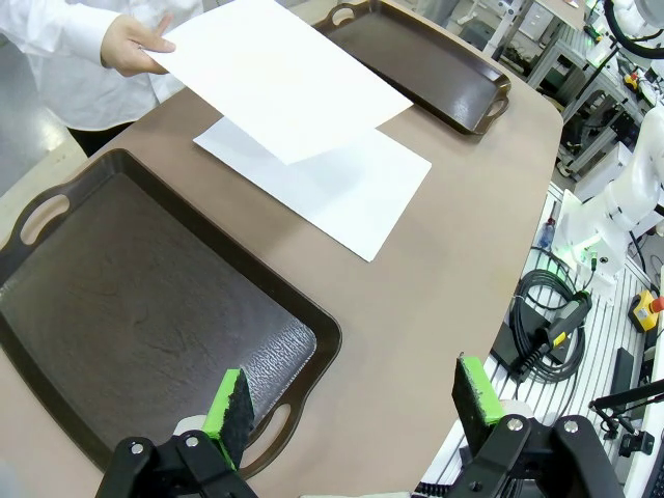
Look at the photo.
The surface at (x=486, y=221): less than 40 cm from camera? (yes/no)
No

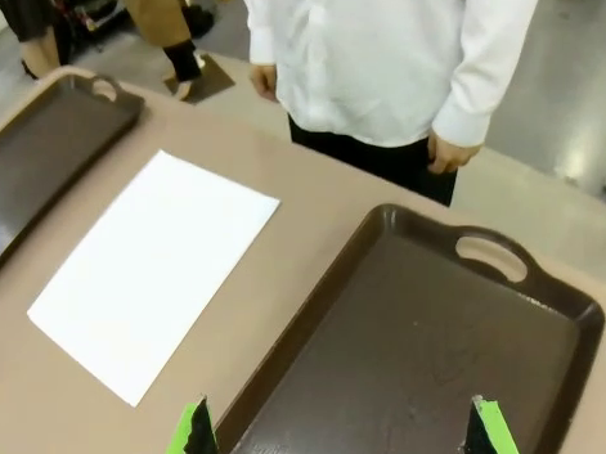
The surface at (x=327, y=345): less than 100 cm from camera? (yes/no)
Yes

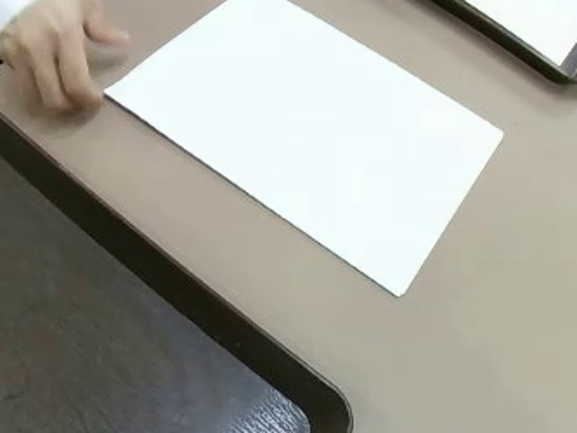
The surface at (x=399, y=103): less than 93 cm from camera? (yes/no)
Yes

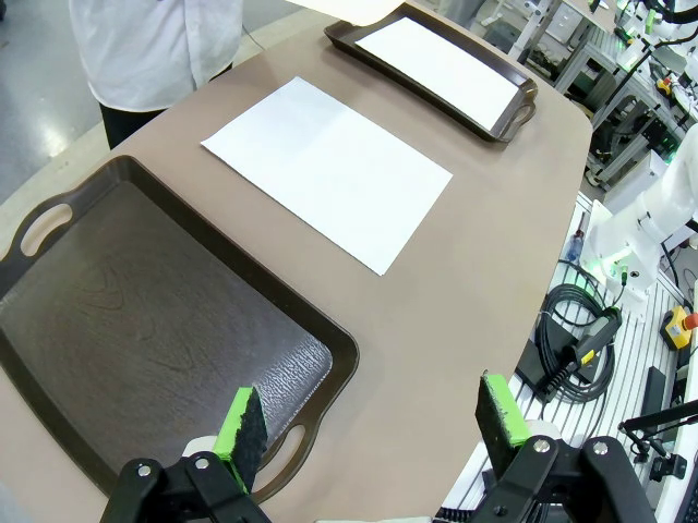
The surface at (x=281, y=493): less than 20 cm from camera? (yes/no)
No

